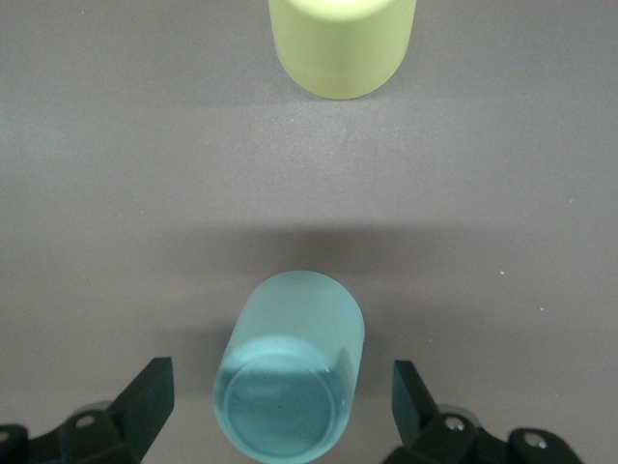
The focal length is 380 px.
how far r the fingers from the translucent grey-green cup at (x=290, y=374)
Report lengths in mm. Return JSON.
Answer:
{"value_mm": 23}
